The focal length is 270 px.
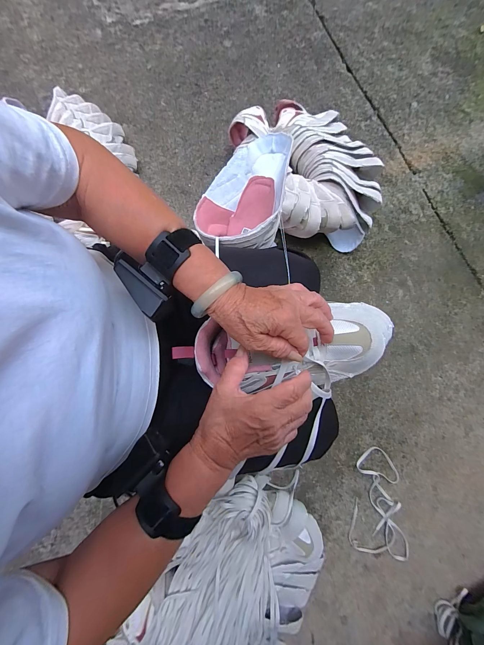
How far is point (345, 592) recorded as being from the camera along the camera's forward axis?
27.87 inches

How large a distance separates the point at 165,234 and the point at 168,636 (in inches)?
31.89

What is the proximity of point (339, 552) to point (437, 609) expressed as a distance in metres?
0.299

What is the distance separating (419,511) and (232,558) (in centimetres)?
54.9

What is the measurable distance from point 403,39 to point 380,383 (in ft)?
4.403

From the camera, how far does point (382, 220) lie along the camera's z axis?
91.0 centimetres

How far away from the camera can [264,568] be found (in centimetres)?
58.8

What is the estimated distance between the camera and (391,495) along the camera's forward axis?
748 mm

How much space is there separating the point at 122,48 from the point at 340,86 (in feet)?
2.753

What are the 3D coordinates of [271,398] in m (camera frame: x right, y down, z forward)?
(0.029, 0.073, 0.257)

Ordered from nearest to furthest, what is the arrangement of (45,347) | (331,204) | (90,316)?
(45,347), (90,316), (331,204)

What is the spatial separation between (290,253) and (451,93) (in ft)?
3.929

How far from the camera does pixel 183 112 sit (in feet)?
3.240

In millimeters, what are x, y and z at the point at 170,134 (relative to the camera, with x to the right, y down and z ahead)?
(-258, -680, 966)

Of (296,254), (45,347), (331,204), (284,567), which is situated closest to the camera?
(45,347)

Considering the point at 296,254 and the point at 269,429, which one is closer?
the point at 269,429

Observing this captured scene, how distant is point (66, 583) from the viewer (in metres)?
0.232

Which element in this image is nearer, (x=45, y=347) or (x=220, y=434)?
(x=45, y=347)

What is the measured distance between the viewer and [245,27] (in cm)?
104.8

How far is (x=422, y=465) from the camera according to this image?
2.521ft

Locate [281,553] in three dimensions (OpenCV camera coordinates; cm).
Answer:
(8.9, 52.7, 60.7)

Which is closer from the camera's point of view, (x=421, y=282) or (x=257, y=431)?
(x=257, y=431)

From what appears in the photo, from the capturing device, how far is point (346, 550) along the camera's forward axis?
0.720 metres
